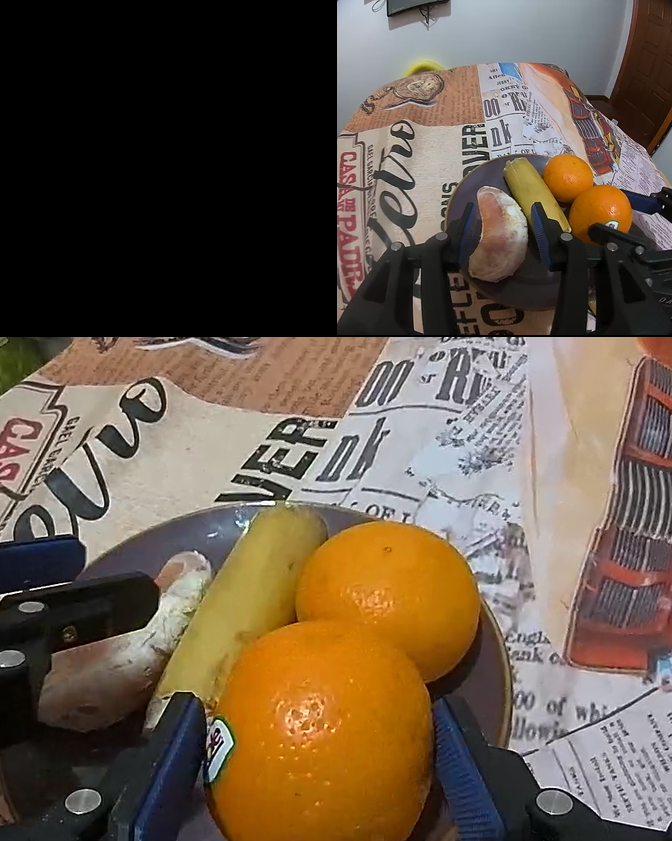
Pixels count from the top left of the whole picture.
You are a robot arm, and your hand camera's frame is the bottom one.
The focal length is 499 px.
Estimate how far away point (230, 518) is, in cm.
23.8
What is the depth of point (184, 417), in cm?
33.5
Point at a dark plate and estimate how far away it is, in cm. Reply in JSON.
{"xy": [121, 560], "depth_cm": 22.5}
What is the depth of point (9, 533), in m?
0.263
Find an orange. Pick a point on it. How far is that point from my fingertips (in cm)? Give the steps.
Where the fingertips would meet: pixel (319, 722), depth ≈ 12.9 cm
Orange: pixel (390, 592), depth ≈ 15.0 cm
Forward = object depth - fingertip depth = 15.0 - 12.9 = 2.1 cm
Right of the fingertips ≈ 2.2 cm
Down from the fingertips ≈ -3.4 cm
Total distance = √(forward² + right² + down²) = √(2.1² + 2.2² + (-3.4)²) = 4.6 cm
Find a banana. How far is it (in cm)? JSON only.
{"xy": [249, 584], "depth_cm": 17.7}
